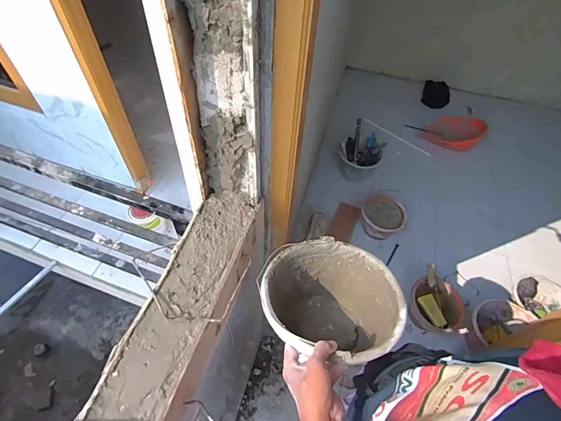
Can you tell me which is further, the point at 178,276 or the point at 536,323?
the point at 536,323

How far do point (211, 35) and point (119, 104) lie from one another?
1.494 m

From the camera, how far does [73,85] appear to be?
1572 millimetres

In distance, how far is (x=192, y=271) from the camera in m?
0.599

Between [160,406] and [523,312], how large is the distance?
5.006 feet

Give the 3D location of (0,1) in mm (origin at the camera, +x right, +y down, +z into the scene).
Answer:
(-1111, -830, 1314)

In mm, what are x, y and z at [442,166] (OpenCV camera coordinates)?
(1041, -287, 2112)

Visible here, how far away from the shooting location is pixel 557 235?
1.815 m

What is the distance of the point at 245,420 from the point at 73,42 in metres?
1.690

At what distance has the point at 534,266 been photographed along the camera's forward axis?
1.717 metres

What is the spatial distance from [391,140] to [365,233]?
0.800 metres

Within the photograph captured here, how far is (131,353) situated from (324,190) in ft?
5.590

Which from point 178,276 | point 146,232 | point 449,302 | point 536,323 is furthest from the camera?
point 449,302

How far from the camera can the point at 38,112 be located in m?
1.806

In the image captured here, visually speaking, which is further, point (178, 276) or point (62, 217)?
point (62, 217)

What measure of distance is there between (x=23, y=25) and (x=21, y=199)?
725mm

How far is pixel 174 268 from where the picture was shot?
595mm

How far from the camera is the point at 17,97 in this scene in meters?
1.752

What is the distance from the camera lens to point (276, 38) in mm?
473

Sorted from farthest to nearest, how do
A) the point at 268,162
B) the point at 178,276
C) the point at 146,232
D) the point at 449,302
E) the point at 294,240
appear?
the point at 294,240 > the point at 449,302 > the point at 146,232 > the point at 268,162 > the point at 178,276

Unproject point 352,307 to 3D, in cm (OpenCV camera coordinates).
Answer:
(15.6, 20.8, 72.2)

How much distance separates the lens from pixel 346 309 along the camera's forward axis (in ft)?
2.389

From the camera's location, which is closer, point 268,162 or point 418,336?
point 268,162
